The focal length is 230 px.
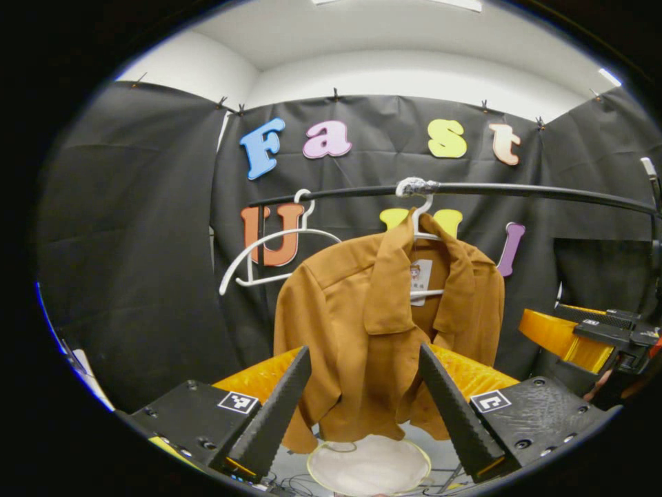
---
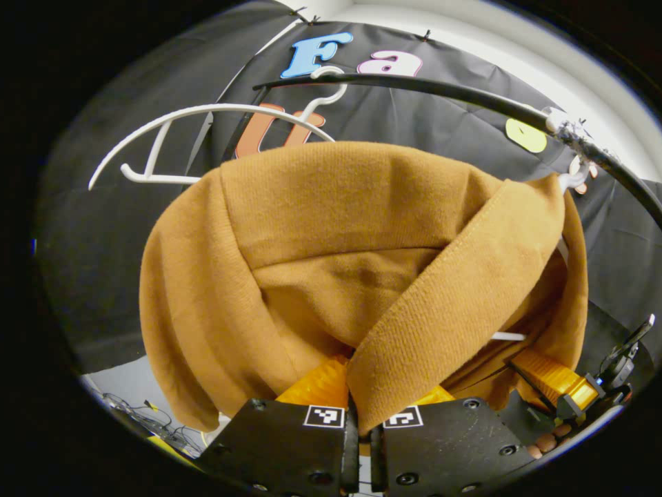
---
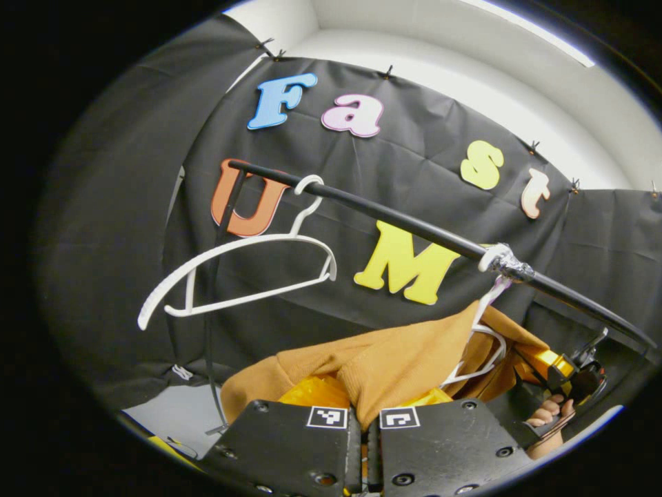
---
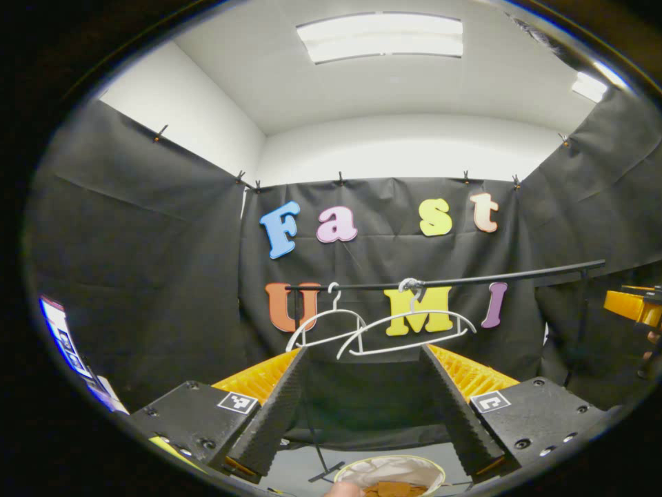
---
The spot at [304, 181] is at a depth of 128.2 cm.
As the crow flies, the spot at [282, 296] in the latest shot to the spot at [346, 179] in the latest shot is 77.9 cm.
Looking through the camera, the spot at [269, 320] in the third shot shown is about 79.2 cm away.
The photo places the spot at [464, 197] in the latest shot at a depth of 102.2 cm.
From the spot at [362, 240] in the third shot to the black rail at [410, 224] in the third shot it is 54.2 cm.
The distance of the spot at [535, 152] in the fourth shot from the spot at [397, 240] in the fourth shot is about 156.7 cm.
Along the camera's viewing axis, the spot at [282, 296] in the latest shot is 105.6 cm out.
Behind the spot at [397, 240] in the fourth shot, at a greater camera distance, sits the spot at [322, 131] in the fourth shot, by 85.4 cm.
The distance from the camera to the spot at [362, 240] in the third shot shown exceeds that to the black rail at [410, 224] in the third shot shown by 54.1 cm.
